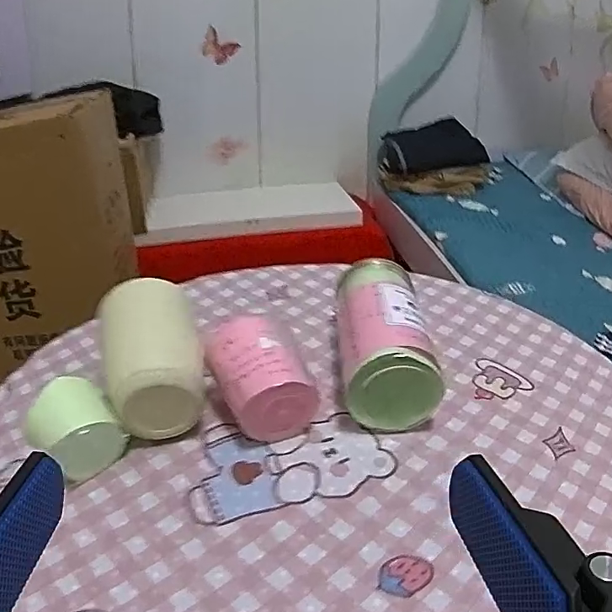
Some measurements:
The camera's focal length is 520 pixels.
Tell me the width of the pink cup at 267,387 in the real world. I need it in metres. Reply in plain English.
I'd say 0.056 m.
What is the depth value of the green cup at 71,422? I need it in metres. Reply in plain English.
0.303 m, roughly.
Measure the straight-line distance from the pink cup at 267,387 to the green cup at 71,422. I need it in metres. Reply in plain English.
Best guess: 0.125 m.
